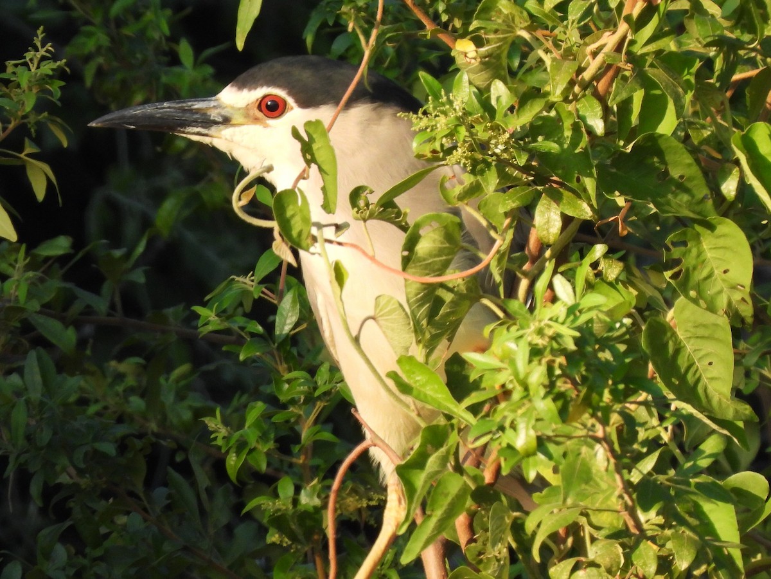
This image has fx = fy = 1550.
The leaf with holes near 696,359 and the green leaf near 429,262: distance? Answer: 14.5 cm
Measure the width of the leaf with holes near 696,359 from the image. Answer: 4.1 cm
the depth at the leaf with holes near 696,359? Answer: 79.0 cm
